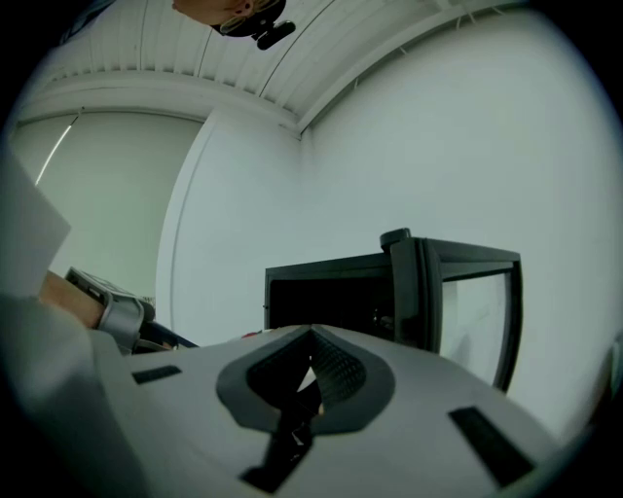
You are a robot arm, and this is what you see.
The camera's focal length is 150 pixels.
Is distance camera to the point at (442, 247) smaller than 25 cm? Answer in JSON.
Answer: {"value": true}
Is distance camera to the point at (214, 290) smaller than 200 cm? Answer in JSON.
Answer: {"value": true}
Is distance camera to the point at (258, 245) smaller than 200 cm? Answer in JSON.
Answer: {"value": true}
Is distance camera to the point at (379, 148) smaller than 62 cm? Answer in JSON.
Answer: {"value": false}
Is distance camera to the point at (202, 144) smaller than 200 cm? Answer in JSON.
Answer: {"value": true}
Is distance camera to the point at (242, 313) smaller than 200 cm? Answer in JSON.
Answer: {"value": true}
